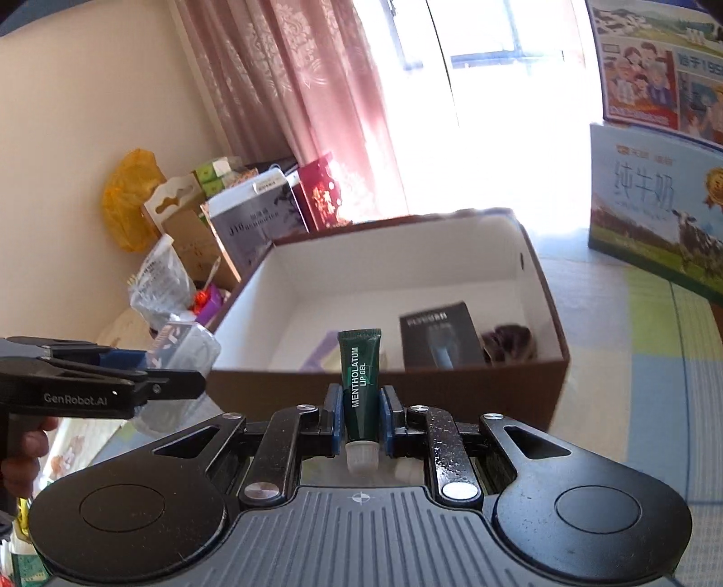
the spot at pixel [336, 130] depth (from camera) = 4.8 ft
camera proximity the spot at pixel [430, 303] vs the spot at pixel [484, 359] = The spot at pixel [484, 359]
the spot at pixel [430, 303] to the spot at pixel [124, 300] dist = 5.5 ft
